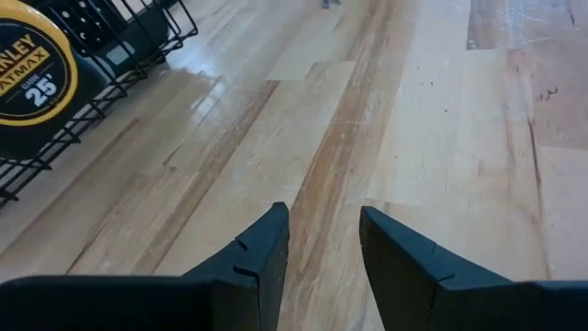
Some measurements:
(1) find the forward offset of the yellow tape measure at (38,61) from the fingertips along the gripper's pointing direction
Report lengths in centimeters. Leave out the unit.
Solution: 9.1
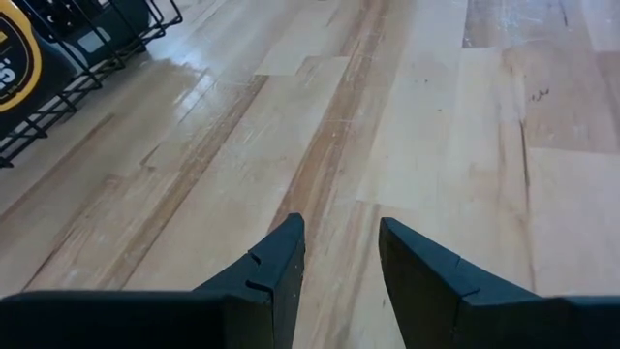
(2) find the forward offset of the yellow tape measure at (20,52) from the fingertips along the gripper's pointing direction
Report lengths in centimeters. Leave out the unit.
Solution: 9.5
